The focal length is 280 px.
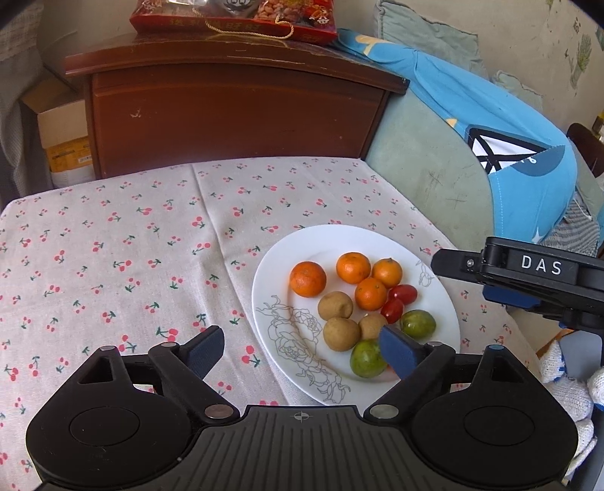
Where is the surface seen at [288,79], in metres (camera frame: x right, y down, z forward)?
(-0.018, -0.242, 0.318)

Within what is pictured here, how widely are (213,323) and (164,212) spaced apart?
0.144m

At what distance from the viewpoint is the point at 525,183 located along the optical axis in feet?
0.782

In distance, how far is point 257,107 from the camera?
33.6 cm

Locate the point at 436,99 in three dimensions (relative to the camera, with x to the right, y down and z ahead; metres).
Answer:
(0.189, -0.230, 0.319)

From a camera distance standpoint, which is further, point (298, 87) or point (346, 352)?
point (298, 87)

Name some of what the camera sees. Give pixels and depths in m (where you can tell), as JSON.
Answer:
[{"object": "white plate", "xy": [340, 238], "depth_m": 0.297}, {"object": "cardboard box", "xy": [60, 136]}, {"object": "brown wooden cabinet", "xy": [234, 113], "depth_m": 0.331}]

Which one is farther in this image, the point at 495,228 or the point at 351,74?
the point at 351,74

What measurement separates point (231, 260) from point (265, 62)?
9.60 inches

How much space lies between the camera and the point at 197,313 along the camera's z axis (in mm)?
213

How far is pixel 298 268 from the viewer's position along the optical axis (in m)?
0.234

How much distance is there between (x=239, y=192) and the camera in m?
0.320

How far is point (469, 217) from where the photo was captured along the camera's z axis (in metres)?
0.322

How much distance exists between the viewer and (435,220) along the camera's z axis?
14.79 inches

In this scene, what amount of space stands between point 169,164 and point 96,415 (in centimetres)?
36.9

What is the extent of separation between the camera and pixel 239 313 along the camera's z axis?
0.729 feet

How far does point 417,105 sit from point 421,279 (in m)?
0.276

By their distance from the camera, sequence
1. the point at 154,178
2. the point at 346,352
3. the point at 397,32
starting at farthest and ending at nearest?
the point at 397,32 > the point at 154,178 > the point at 346,352
